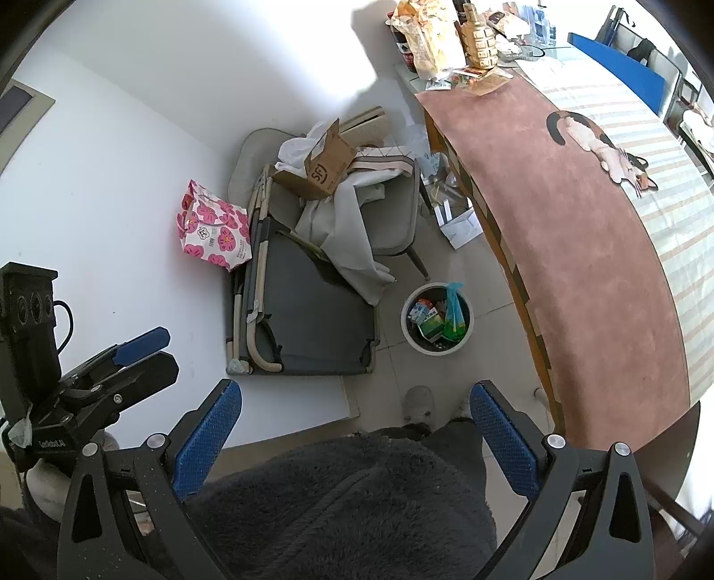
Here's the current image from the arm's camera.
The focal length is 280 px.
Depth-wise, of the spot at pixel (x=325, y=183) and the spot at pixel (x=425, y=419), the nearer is the spot at pixel (x=325, y=183).
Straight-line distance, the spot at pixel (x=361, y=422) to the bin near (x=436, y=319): 61.9 cm.
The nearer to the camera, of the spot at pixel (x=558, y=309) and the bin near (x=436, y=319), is the spot at pixel (x=558, y=309).
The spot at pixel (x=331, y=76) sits 69.3 cm from the camera.
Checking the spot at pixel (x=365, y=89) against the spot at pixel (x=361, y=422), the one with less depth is the spot at pixel (x=365, y=89).
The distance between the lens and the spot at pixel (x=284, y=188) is 86.4 cm.
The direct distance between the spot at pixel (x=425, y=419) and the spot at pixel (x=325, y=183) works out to 93.4 cm.
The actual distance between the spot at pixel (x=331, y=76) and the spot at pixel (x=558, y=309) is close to 93.6 cm.
